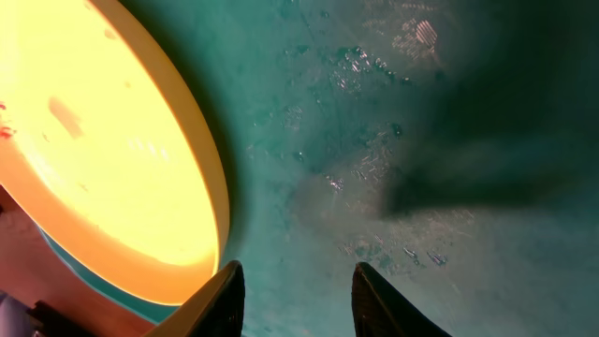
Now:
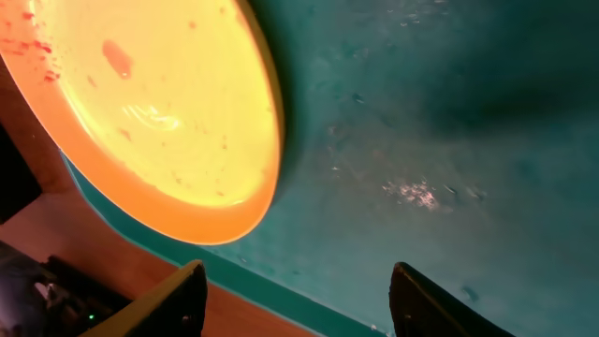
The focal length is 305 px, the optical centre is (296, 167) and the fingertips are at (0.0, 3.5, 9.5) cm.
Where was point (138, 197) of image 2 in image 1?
[101, 252]
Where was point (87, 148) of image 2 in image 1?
[48, 201]
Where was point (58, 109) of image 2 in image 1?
[17, 164]
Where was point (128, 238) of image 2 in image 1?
[100, 292]
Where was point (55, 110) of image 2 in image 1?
[14, 166]
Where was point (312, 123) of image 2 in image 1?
[257, 180]
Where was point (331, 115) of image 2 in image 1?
[274, 170]
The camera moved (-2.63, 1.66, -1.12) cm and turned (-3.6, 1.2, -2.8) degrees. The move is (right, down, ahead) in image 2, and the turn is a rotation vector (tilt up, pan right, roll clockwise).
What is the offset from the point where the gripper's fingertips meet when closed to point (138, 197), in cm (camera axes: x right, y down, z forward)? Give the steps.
In image 1: (101, 252)
Lens distortion: small
With the camera's turn undone = (101, 252) rotated by (3.6, -1.2, 2.8) degrees = (91, 223)
Shift in x = 91 - 138 = -47 px
Pixels from centre = 91 - 296 = -205 px
Depth = (focal length × move right - pixels from centre × move ahead) / shift = (305 × (-2.63) - (-205) × (-1.12)) / (-47) = (-802.15 - 229.6) / (-47) = -1031.75 / (-47) = 22.0 cm
Right of the camera ≈ -11.6 cm
Down from the camera ≈ 2.2 cm
Offset = (right, down, depth) - fingertips = (-11.6, 2.2, 22.0) - (0.0, 3.5, 9.5) = (-11.6, -1.3, 12.5) cm
Would the fingertips close on that exact spot? no
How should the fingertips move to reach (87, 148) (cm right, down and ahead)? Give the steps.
In image 1: (48, 201)
Lens distortion: small
With the camera's turn undone = (48, 201) rotated by (3.6, -1.2, 2.8) degrees = (37, 170)
Shift in x = 37 - 87 = -50 px
Pixels from centre = 37 - 296 = -259 px
Depth = (focal length × move right - pixels from centre × move ahead) / shift = (305 × (-2.63) - (-259) × (-1.12)) / (-50) = (-802.15 - 290.08) / (-50) = -1092.23 / (-50) = 21.8 cm
Right of the camera ≈ -15.2 cm
Down from the camera ≈ -1.4 cm
Offset = (right, down, depth) - fingertips = (-15.2, -1.4, 21.8) - (0.0, 3.5, 9.5) = (-15.2, -4.9, 12.3) cm
Would the fingertips close on that exact spot? no
